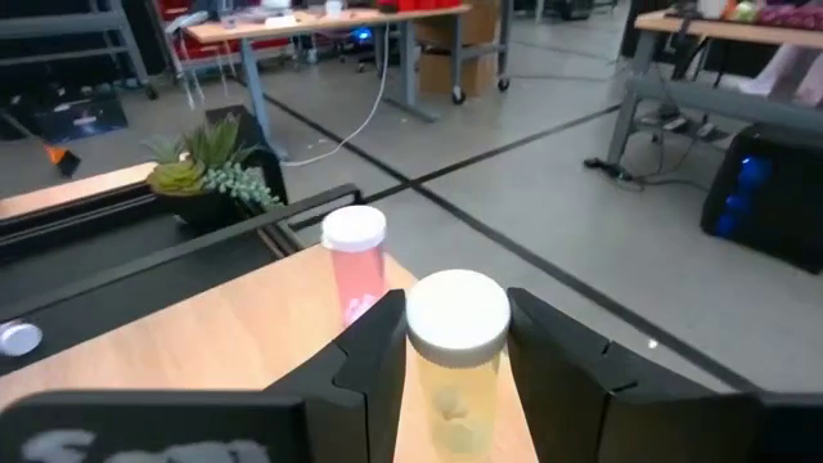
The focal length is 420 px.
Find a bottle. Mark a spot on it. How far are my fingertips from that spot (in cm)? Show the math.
Where the fingertips would meet: at (453, 305), depth ≈ 10.9 cm
Bottle: at (355, 223), depth ≈ 17.8 cm
Forward = object depth − fingertip depth = 17.8 − 10.9 = 6.9 cm
Right of the fingertips ≈ -3.5 cm
Down from the fingertips ≈ -2.3 cm
Distance = √(forward² + right² + down²) = √(6.9² + (-3.5)² + (-2.3)²) = 8.1 cm
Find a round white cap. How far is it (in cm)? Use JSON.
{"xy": [21, 335], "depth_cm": 37.5}
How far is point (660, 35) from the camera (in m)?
2.11
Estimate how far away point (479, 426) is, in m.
0.12
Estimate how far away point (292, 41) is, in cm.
451.8
